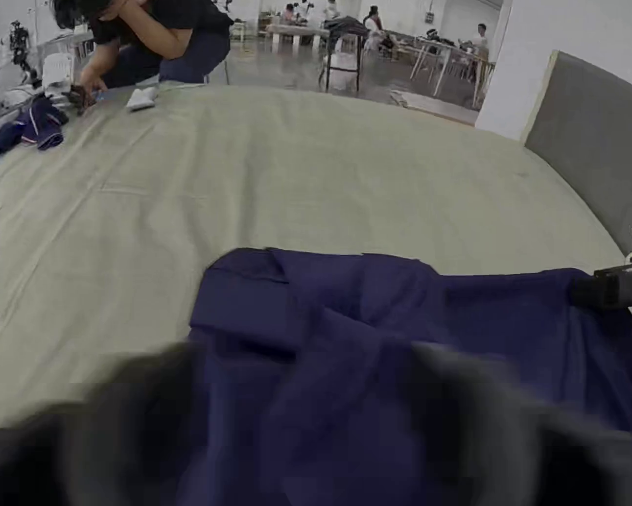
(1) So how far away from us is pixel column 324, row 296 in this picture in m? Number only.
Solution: 0.216
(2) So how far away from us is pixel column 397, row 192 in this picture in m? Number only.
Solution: 0.373
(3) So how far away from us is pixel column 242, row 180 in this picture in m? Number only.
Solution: 0.341
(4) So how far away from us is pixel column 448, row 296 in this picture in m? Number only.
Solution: 0.234
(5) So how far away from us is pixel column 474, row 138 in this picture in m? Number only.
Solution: 0.638
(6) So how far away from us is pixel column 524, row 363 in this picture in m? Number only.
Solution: 0.199
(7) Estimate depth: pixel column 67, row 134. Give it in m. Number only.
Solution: 0.383
